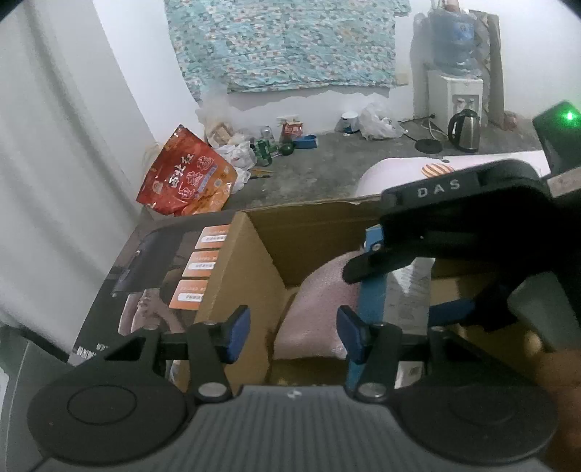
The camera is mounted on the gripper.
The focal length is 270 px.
Looking through the camera, pixel (97, 163) is about 987 millimetres away.
Comparing pixel (158, 282) with pixel (138, 340), the nearer to the camera is pixel (138, 340).
Of pixel (167, 65) and pixel (419, 105), the one sitting further away is pixel (419, 105).
A string stretched from pixel (167, 65) to pixel (394, 150) would measure 1297 millimetres.
Pixel (487, 129) lies at roughly 1216 millimetres from the camera.
